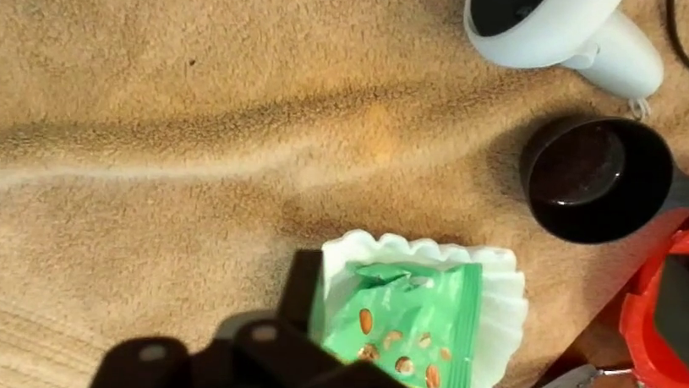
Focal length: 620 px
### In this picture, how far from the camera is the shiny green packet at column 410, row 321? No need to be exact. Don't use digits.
three hundred sixty-five millimetres

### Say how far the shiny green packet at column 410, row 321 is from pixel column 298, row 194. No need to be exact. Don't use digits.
one hundred four millimetres

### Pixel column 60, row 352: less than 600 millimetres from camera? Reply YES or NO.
YES

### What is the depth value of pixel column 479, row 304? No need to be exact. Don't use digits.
three hundred eighty-eight millimetres

